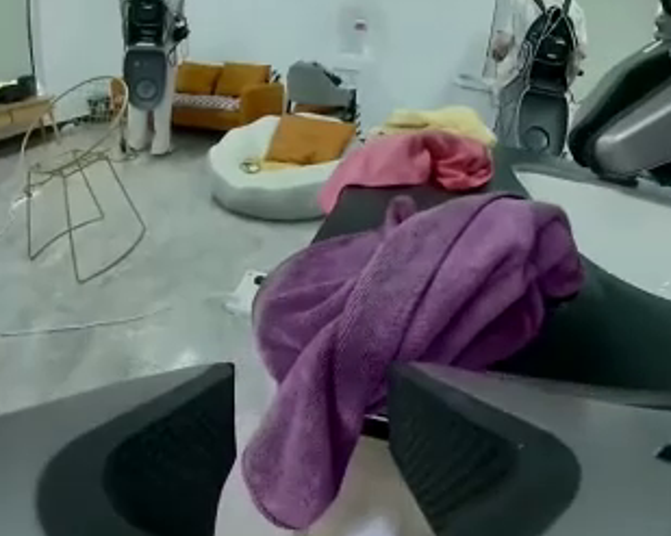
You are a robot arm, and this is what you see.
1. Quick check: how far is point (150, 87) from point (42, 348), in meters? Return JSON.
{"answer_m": 1.95}
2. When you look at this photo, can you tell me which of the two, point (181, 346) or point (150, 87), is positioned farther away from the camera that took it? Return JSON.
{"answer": "point (150, 87)"}
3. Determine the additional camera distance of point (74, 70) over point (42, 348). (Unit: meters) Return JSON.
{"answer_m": 1.81}
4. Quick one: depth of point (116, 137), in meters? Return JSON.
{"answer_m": 2.66}
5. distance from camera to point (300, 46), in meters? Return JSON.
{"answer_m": 2.65}
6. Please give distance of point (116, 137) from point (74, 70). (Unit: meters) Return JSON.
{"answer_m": 1.32}
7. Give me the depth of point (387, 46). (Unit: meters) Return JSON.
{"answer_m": 2.49}
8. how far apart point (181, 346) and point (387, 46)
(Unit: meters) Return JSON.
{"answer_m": 2.84}
